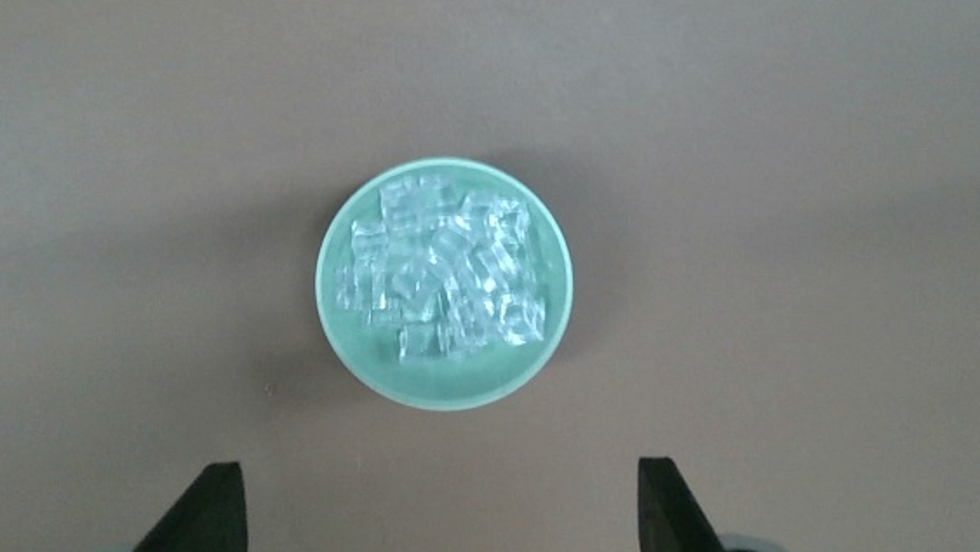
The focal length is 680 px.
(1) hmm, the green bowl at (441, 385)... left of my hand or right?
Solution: left
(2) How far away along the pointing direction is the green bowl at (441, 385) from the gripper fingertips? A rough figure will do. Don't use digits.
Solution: twenty-one centimetres
